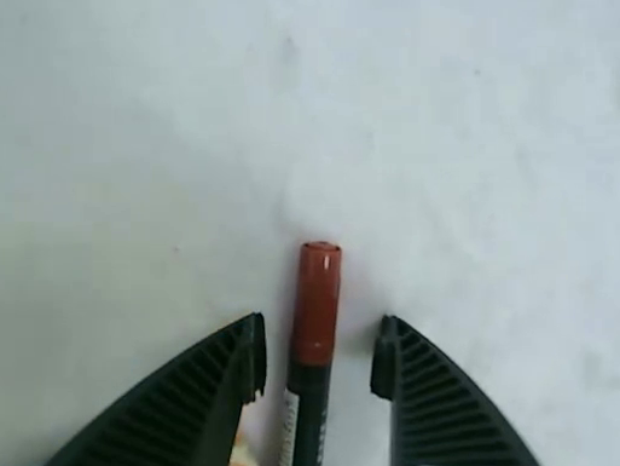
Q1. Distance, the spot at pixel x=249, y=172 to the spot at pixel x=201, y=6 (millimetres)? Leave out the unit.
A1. 39

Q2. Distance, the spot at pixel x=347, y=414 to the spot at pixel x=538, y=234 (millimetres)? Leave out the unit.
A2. 68

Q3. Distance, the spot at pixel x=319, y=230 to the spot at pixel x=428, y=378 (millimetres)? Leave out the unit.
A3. 46

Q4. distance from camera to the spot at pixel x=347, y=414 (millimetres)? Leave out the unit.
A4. 147

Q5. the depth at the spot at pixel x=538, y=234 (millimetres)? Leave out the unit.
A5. 133

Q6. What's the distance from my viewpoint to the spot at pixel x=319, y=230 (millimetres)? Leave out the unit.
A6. 136

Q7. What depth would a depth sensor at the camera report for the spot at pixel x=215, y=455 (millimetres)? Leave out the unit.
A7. 99

